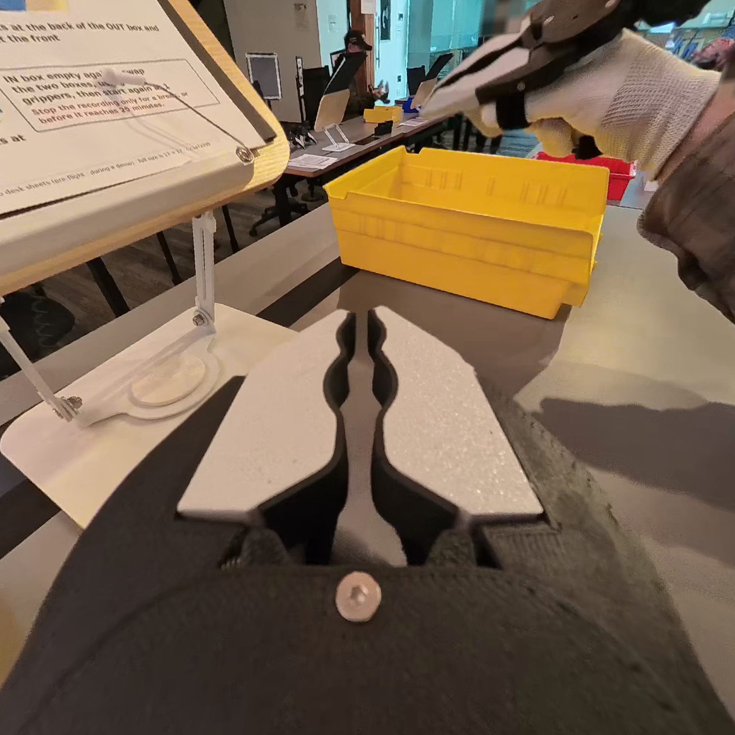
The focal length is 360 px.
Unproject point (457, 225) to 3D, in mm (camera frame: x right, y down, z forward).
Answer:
(90, -144, 358)

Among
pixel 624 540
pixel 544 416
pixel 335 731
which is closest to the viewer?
pixel 335 731

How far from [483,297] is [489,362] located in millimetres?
95

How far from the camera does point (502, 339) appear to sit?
36.9cm

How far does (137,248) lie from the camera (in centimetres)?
303.8

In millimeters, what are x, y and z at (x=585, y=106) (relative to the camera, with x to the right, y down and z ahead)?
(164, -197, 263)

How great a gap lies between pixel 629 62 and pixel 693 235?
13.2 cm

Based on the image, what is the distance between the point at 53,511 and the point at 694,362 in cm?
53.4

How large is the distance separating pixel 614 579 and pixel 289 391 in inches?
2.71

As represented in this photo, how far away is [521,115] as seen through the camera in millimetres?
285

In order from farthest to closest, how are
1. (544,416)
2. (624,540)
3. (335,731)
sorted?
(544,416)
(624,540)
(335,731)

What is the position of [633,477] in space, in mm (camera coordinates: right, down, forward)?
(184, 75, 262)

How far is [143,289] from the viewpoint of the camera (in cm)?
256.2

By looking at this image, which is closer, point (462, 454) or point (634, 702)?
point (634, 702)

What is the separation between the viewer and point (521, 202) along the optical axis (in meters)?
0.50

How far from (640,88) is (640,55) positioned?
0.02m

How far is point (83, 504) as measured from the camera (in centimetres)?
25.1

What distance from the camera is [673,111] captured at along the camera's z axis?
24.7 centimetres

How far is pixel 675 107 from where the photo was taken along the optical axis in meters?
0.25

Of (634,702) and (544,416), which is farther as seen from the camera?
(544,416)

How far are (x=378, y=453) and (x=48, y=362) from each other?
431 mm

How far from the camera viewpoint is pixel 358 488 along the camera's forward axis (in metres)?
0.26

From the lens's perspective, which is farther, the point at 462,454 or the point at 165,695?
the point at 462,454
